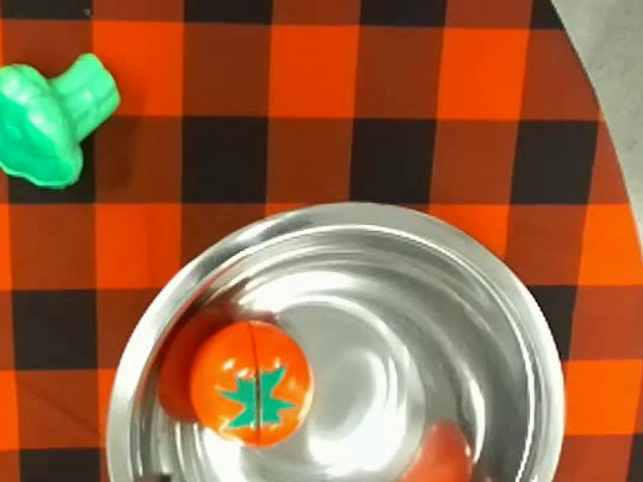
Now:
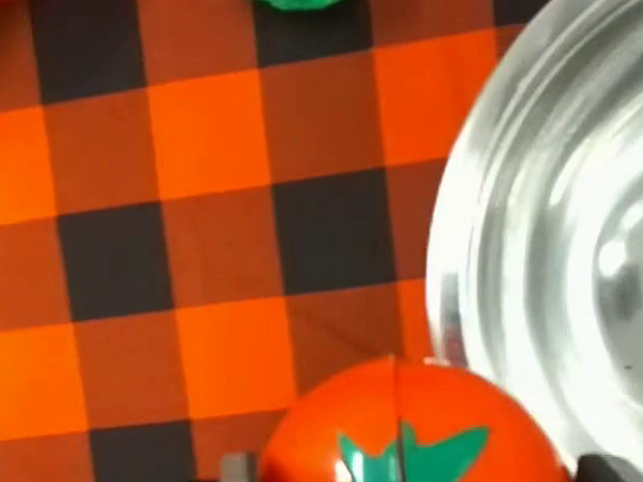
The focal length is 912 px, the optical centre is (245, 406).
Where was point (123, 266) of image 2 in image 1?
out of view
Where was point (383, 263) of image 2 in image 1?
[89, 355]
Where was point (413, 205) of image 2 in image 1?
[114, 318]
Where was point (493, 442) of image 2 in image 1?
out of view
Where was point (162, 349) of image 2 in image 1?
out of view
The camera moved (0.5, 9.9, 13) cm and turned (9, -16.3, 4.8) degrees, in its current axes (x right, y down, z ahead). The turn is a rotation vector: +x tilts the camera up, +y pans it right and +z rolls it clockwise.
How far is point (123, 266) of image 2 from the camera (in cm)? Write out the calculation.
Same point in image 1: out of view, so can't triangulate
Depth by eye ≈ 33.8 cm
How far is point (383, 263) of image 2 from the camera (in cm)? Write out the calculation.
Same point in image 1: (89, 355)
Lens distortion: small
With the camera's turn undone = (89, 355) rotated by (-9, 16.3, -4.8) degrees = (353, 502)
Parallax in y = 502 - 263 = 239 px
Pixels from centre = 502 - 406 = 96 px
Depth = (focal length × move down - pixels from centre × move ahead) / parallax = (912 × 9.9 - 96 × 13) / 239 = (9028.8 - 1248) / 239 = 7780.8 / 239 = 32.6 cm
